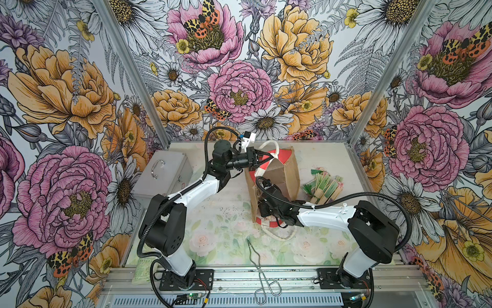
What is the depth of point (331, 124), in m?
1.182
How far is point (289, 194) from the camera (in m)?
0.751
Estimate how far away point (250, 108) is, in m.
1.090
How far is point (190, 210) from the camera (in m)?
0.533
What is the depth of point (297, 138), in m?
1.273
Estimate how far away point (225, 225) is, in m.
0.892
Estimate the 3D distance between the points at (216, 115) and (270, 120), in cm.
31.9
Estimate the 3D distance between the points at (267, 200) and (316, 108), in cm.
66.2
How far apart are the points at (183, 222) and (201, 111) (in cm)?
75.5
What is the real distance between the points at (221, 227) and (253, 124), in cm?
61.3
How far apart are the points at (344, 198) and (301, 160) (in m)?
0.660
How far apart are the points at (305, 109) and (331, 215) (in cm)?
71.6
